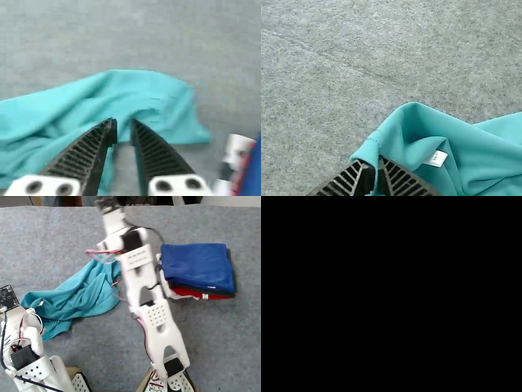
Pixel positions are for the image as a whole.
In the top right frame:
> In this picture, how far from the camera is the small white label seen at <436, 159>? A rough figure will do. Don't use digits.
Seven inches
